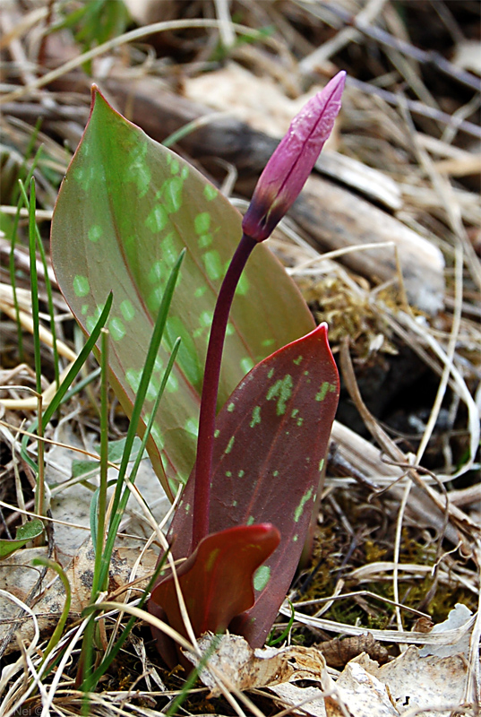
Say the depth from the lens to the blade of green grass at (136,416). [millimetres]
184 millimetres

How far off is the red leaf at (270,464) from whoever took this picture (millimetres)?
205 millimetres

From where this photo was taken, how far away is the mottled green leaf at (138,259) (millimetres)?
213 millimetres

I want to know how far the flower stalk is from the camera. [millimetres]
177 millimetres

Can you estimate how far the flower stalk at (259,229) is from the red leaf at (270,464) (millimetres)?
56 millimetres

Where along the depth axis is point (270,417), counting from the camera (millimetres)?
203 millimetres

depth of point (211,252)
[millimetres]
221 millimetres

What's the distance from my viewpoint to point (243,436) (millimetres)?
204 millimetres

